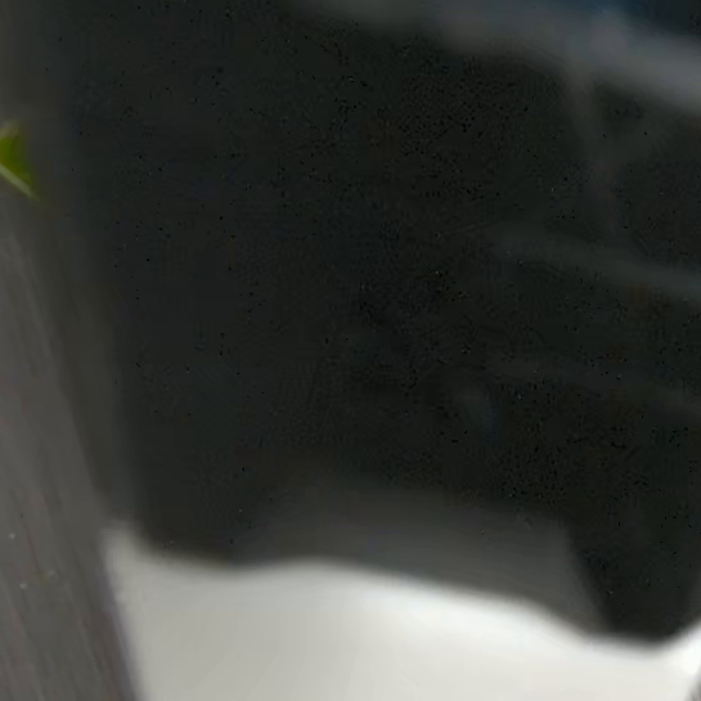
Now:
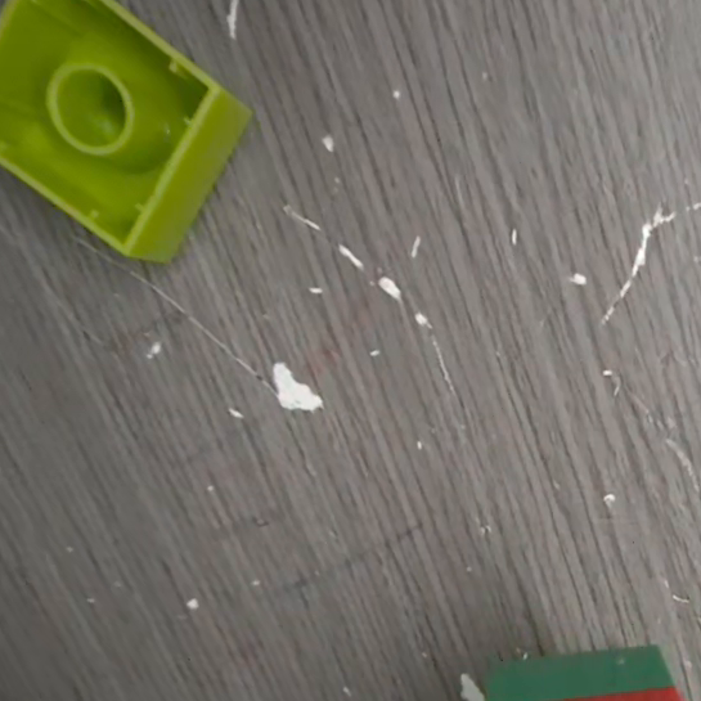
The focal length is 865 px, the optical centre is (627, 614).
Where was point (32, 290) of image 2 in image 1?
[20, 306]
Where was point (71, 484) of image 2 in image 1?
[24, 476]
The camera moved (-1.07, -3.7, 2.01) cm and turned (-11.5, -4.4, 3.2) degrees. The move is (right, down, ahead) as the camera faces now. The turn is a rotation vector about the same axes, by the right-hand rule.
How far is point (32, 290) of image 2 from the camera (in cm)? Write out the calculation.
In image 1: (20, 306)
Lens distortion: small, but non-square pixels can throw off triangulation
Depth: about 16.9 cm
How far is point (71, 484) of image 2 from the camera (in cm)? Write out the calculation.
In image 1: (24, 476)
Lens distortion: small, but non-square pixels can throw off triangulation
Depth: about 17.9 cm
